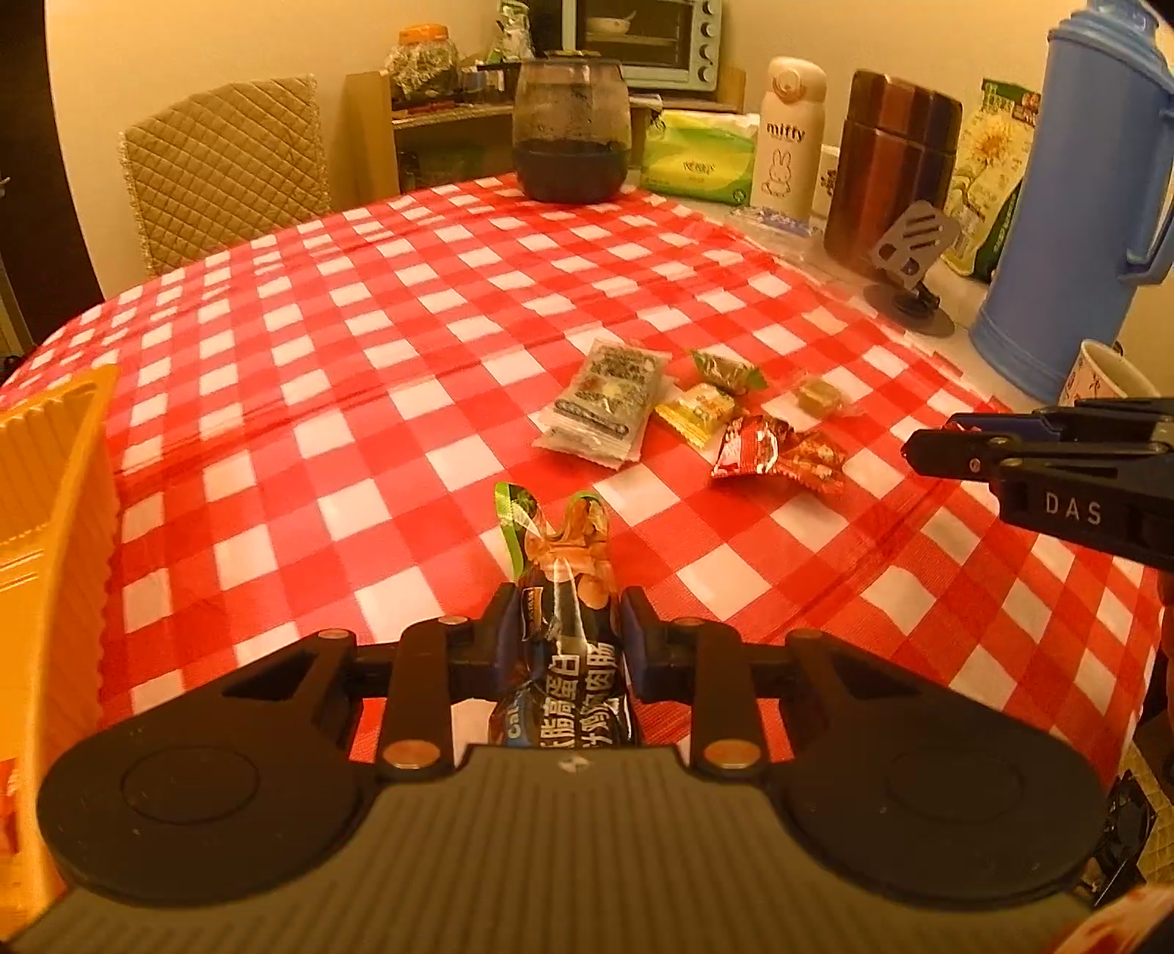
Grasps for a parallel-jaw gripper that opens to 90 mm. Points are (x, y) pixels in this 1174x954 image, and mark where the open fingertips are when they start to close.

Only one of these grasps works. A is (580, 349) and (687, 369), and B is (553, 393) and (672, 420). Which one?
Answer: B

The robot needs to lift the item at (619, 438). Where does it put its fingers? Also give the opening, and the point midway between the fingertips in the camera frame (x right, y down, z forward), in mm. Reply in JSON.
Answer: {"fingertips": [[530, 400], [689, 420]], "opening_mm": 80, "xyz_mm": [18, -26, 268]}

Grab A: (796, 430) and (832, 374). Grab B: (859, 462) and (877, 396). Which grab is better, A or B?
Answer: A

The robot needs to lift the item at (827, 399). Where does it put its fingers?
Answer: [[802, 432], [836, 376]]

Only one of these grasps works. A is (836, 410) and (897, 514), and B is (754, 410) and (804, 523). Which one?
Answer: B

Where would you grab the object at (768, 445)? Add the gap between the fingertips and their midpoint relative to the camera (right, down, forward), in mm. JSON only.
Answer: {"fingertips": [[765, 509], [791, 418]], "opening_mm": 69, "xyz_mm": [98, -2, 244]}

